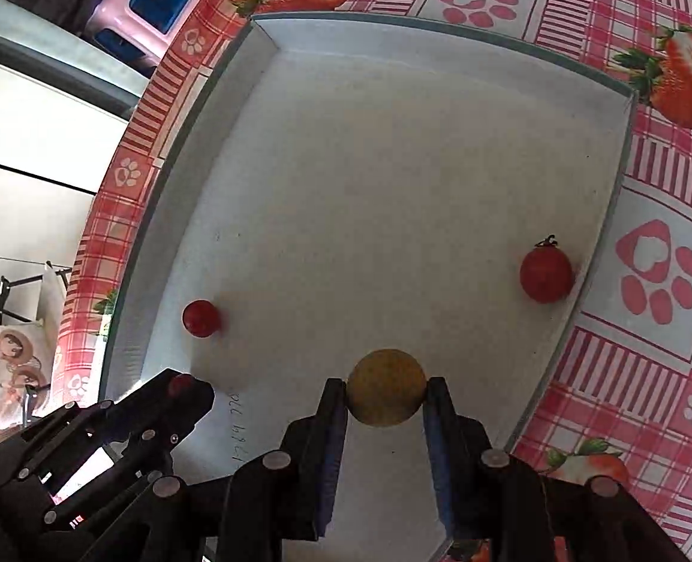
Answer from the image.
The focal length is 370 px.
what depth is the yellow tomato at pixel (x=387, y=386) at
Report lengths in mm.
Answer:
Approximately 107 mm
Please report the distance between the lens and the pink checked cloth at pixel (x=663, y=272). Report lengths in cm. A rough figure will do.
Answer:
Approximately 11 cm
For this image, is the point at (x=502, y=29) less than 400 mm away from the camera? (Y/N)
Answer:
Y
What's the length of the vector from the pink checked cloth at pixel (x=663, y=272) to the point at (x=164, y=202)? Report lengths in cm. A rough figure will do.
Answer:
Approximately 25 cm
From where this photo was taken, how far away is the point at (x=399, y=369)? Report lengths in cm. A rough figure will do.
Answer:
Approximately 11 cm
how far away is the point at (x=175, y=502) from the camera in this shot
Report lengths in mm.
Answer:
Approximately 62 mm
